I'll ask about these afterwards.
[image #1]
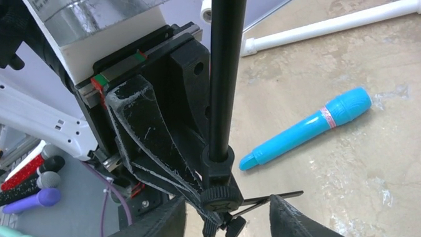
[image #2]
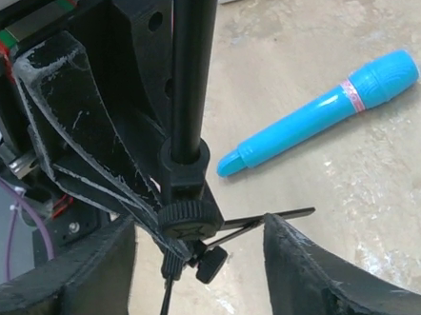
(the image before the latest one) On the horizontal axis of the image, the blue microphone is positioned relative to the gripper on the right.
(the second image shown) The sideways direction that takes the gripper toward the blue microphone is right.
